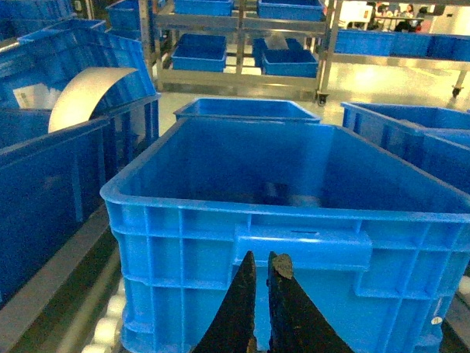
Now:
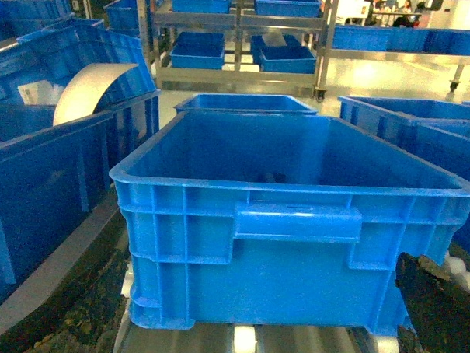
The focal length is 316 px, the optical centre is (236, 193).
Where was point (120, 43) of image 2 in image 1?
[119, 46]
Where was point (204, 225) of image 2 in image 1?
[202, 247]
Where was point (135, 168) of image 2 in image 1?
[129, 184]
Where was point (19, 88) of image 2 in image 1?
[15, 91]
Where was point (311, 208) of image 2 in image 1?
[317, 233]
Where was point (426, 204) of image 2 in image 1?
[440, 229]
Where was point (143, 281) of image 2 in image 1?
[135, 305]
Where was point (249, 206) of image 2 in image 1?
[251, 230]
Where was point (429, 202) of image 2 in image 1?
[444, 228]
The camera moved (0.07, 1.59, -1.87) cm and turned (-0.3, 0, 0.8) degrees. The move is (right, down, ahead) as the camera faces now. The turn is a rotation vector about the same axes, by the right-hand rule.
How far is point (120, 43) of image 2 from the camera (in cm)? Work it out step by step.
Match in image 1: (119, 46)
Lens distortion: small
Without the rotation = (119, 46) rotated by (0.3, 0, -0.8) degrees = (117, 46)
Parallax in x = 117 - 120 = -3 px, too small to triangulate
Depth: about 80.2 cm
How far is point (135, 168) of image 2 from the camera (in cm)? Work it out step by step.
Match in image 1: (129, 184)
Lens distortion: small
Without the rotation = (129, 184) rotated by (0.3, 0, -0.8) degrees = (129, 184)
Parallax in y = 184 - 168 = 16 px
Pixels from centre = 184 - 193 = -9 px
Depth = (focal length * move down - pixels from centre * move ahead) / parallax = (316 * 1.59 - (-9) * (-1.87)) / 16 = (502.44 - 16.83) / 16 = 485.61 / 16 = 30.4 cm
